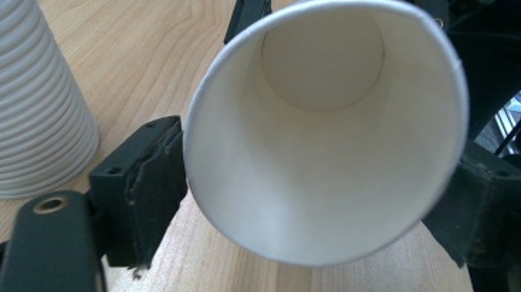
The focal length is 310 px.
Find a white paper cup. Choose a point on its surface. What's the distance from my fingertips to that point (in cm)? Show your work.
Where the fingertips would meet: pixel (300, 160), depth ≈ 11.4 cm
White paper cup: pixel (325, 133), depth ≈ 12.0 cm
Ahead = object depth - fingertip depth = 12.0 - 11.4 = 0.6 cm
Right of the fingertips ≈ 1.1 cm
Down from the fingertips ≈ -1.0 cm
Straight-line distance = √(ahead² + right² + down²) = √(0.6² + 1.1² + (-1.0)²) = 1.6 cm
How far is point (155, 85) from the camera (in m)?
0.236
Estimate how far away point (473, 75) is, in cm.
35.3
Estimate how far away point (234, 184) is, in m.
0.090
